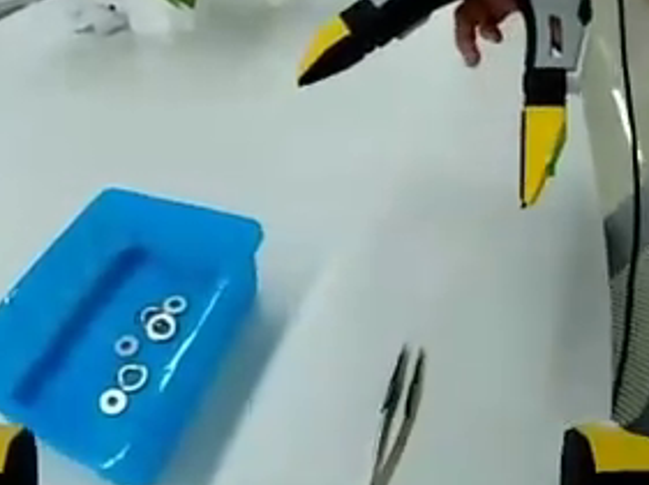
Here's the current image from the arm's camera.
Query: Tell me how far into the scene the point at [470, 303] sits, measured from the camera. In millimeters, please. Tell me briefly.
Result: It's about 308 mm away.
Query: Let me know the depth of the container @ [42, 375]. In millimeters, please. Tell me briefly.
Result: Maybe 254 mm.
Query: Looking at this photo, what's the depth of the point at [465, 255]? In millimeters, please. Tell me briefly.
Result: Close to 340 mm.
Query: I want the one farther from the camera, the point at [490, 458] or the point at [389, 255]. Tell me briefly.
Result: I'd go with the point at [389, 255].
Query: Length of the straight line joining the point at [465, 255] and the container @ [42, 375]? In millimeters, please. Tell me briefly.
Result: That's roughly 293 mm.
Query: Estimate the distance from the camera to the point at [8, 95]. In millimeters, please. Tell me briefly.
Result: Looks like 545 mm.
